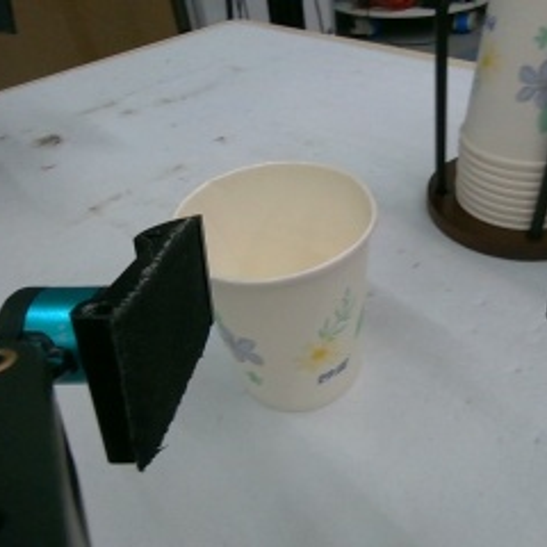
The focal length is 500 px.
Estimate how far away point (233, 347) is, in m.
0.181
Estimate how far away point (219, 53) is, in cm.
58.8
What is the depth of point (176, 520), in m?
0.172
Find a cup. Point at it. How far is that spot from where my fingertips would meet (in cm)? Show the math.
Where the fingertips would meet: at (380, 301), depth ≈ 11.2 cm
Cup: at (286, 213), depth ≈ 20.1 cm
Ahead = object depth - fingertip depth = 20.1 - 11.2 = 8.9 cm
Right of the fingertips ≈ -3.1 cm
Down from the fingertips ≈ -3.1 cm
Distance = √(ahead² + right² + down²) = √(8.9² + (-3.1)² + (-3.1)²) = 9.9 cm
